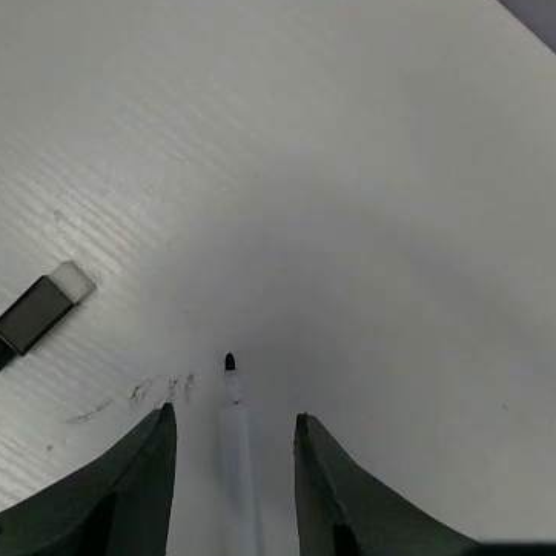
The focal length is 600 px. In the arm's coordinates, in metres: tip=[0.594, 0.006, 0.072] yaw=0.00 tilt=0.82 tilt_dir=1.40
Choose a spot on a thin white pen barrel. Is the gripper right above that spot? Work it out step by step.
Thin white pen barrel: pixel (234, 418)
Going straight down, the gripper lands at: (216, 396)
Error right in the image ~ 0.006 m
Error up in the image ~ -0.007 m
Image right, in the arm's axes = (cos(yaw), sin(yaw)) = (cos(0.00), sin(0.00)) = (1.000, 0.000)
Image up, in the arm's axes = (-sin(yaw), cos(yaw)) = (0.000, 1.000)
Move = error right * image right + error up * image up = 0.006 * (1.000, 0.000) + (-0.007) * (0.000, 1.000) = (0.006, -0.007) m
New position = tip + move = (0.594, 0.006) + (0.006, -0.007) = (0.600, -0.001) m
Length of the move = sqrt(0.006**2 + (-0.007)**2) = 0.009 m
Lined up (within 0.02 m)? 0.009 < 0.02, so yes
